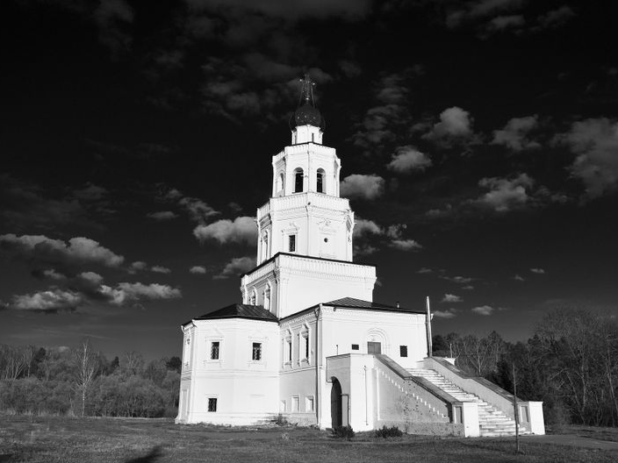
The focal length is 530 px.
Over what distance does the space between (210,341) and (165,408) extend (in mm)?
27079

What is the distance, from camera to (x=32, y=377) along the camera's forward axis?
230 ft

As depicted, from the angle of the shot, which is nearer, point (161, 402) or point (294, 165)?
point (294, 165)

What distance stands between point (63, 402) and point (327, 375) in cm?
4032

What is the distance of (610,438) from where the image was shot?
19158mm

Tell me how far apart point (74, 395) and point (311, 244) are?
39.4 metres

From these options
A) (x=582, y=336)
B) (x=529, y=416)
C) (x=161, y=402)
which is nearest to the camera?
(x=529, y=416)

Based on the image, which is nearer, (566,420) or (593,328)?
(566,420)

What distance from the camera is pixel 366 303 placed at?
111ft

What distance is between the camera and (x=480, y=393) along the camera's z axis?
2506cm

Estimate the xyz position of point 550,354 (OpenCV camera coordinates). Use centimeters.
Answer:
(2273, 1160, 5046)

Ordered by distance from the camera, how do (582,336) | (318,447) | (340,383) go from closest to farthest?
(318,447), (340,383), (582,336)

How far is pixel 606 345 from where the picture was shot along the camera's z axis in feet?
150

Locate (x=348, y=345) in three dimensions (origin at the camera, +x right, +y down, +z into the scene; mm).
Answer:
(2308, 6582, 30935)

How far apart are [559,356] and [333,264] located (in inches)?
1026

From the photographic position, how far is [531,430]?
72.1ft

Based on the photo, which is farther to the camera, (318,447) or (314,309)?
(314,309)

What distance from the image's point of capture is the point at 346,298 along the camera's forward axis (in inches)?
1345

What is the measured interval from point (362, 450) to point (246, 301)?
25364 mm

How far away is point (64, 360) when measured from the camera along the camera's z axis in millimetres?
77340

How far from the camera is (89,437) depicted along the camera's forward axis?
2008cm

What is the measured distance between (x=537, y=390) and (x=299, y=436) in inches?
464

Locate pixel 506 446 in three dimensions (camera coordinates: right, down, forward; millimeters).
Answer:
(6002, 6567, 16337)
